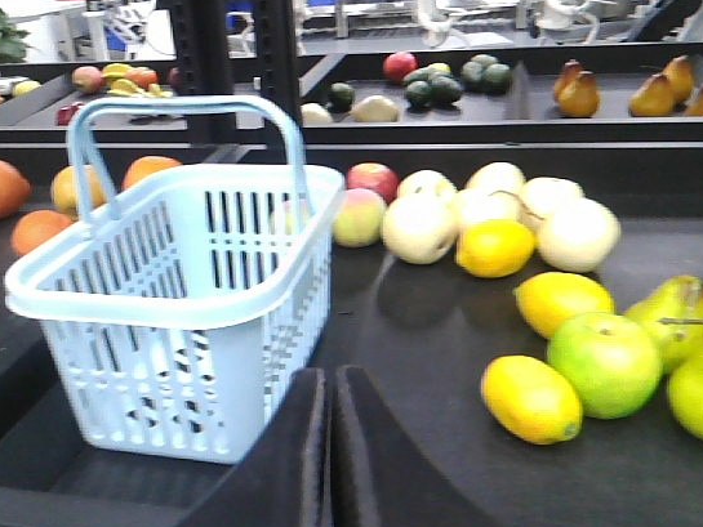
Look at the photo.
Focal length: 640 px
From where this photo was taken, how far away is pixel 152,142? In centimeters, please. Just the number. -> 115.4
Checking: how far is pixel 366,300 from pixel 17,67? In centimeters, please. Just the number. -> 169.3
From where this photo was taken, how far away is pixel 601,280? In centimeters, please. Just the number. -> 70.8
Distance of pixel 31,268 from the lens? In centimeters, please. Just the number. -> 45.1
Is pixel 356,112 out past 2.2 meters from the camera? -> No.
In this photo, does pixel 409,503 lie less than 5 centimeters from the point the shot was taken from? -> No.
